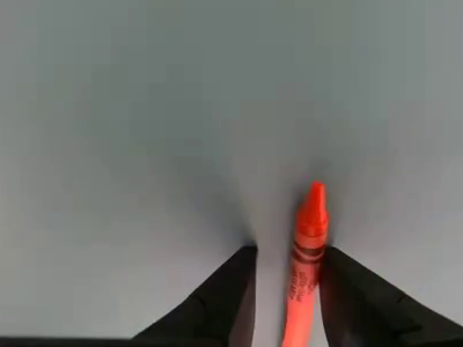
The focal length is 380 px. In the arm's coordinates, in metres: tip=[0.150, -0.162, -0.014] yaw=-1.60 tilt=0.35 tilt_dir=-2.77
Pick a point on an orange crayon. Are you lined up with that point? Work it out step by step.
Orange crayon: at (300, 292)
Where the gripper would land: (280, 263)
Offset right in the picture ≈ 0.004 m
Offset up in the picture ≈ -0.004 m
Picture right, in the arm's axes = (cos(yaw), sin(yaw)) = (cos(-1.60), sin(-1.60)) = (-0.029, -1.000)
Picture up, in the arm's axes = (-sin(yaw), cos(yaw)) = (1.000, -0.029)
Move = offset right · picture right + offset up · picture up = 0.004 · (-0.029, -1.000) + (-0.004) · (1.000, -0.029) = (-0.004, -0.004) m
New position = tip + move = (0.150, -0.162) + (-0.004, -0.004) = (0.146, -0.166) m
Distance to move = √((-0.004)² + (-0.004)²) = 0.006 m
Lined up (within 0.02 m)? 0.006 < 0.02, so yes
